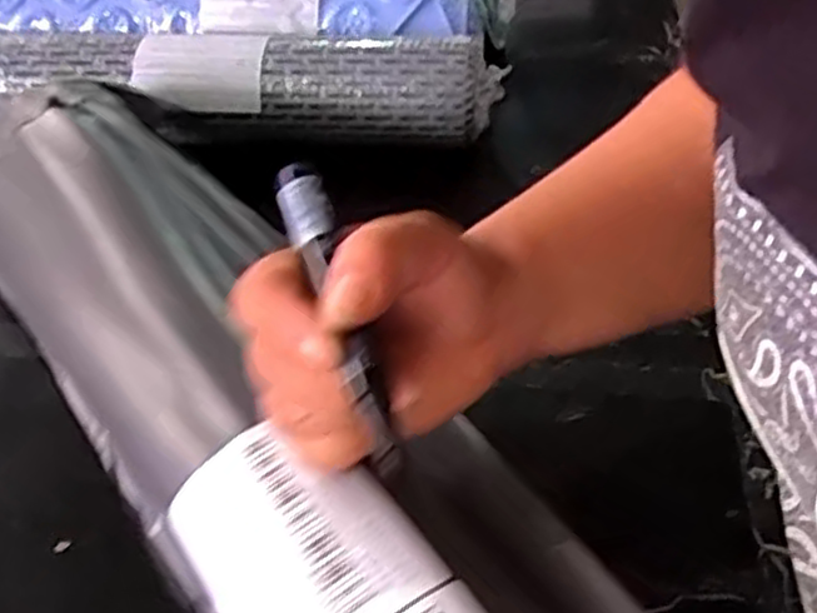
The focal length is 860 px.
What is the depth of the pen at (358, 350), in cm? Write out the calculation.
Opposite edges: (291, 164), (393, 469)
Actual size parallel to the image plane ≈ 10.9 cm
Apparent size = √((393 − 291)² + (469 − 164)²) = 322 px
Distance from the camera = focal length × actual size ÷ apparent size = 860 × 10.9 ÷ 322 = 29.1 cm
